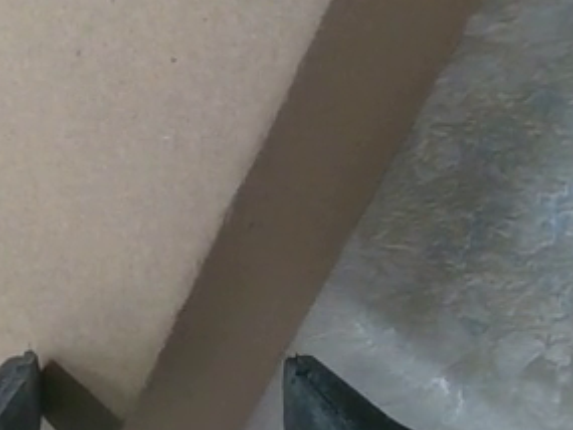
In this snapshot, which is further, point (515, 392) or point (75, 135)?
point (515, 392)

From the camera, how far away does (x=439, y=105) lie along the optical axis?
0.564 feet

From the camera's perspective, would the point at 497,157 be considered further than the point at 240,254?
Yes

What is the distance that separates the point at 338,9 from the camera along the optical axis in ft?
0.385

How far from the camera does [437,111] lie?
17.2 cm

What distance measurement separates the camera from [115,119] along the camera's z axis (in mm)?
134

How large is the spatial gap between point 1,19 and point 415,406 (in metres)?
0.112

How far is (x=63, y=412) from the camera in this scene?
0.143 meters

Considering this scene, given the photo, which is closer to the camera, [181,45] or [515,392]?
[181,45]

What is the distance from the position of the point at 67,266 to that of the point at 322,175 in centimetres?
4.5

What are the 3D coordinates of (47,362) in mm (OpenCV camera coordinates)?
(-41, 25, 144)

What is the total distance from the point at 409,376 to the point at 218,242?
7.1 cm

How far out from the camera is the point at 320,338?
0.191 meters

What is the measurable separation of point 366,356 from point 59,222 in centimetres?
7.6

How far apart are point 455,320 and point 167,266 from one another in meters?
0.069

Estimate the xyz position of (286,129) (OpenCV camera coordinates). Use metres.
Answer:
(0.000, -0.012, 0.127)

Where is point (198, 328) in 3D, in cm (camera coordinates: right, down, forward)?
(-1.5, 1.8, 14.1)

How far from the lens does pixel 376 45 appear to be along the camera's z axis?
13.6cm

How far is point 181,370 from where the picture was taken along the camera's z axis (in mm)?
146

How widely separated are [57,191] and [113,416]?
0.038m

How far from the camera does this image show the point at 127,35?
13.1 centimetres
